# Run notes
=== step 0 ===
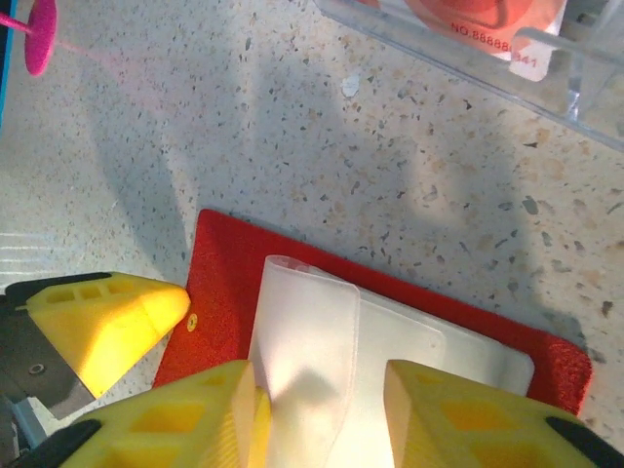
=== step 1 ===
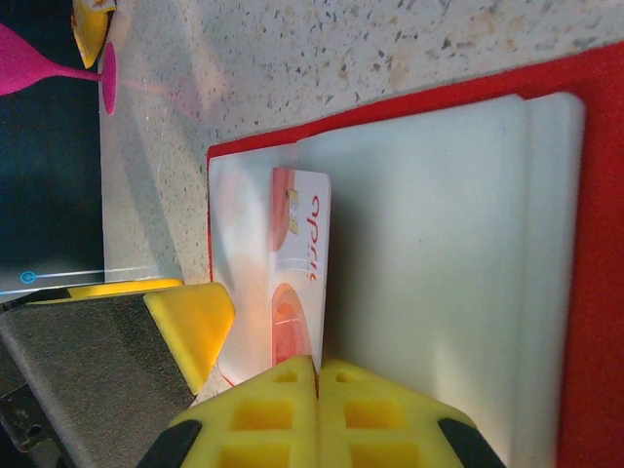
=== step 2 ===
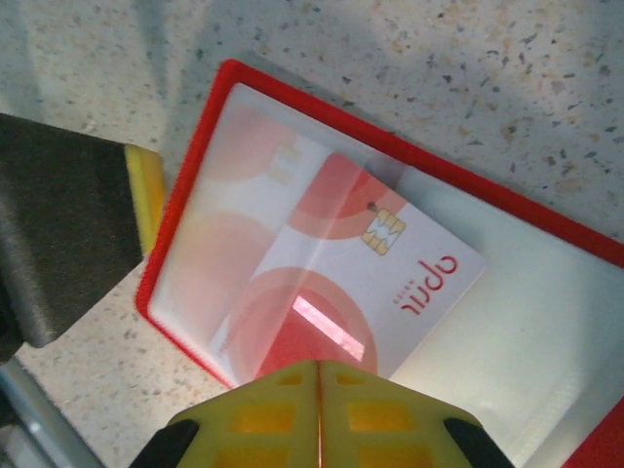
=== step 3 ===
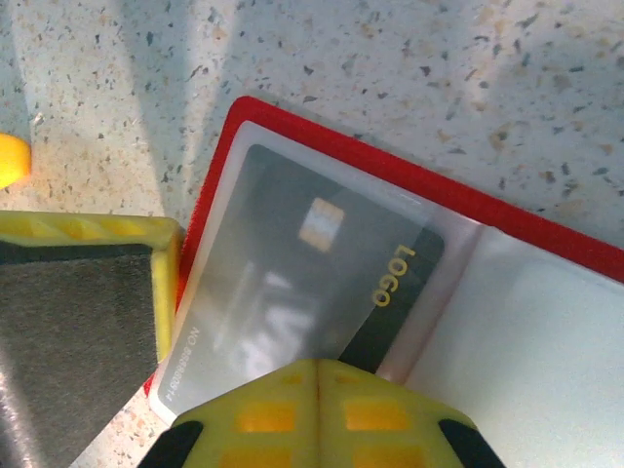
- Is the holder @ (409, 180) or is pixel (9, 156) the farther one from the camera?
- Pixel (9, 156).
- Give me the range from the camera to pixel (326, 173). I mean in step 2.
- 4.6 inches.
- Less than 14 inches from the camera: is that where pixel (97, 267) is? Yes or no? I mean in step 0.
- Yes.
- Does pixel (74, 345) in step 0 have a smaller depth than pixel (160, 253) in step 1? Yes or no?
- Yes.
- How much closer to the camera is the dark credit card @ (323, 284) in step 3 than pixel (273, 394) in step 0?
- 1.5 inches.
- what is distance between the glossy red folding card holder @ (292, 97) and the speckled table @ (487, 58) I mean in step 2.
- 2.3 inches.
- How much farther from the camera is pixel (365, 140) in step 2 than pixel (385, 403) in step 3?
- 1.8 inches.
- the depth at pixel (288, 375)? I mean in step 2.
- 3.2 inches.
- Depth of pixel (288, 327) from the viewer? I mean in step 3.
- 3.9 inches.
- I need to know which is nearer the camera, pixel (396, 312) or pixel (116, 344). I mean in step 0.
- Pixel (396, 312).
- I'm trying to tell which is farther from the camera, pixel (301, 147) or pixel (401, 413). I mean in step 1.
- Pixel (301, 147).
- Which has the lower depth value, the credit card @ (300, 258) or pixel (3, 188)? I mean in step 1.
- The credit card @ (300, 258).
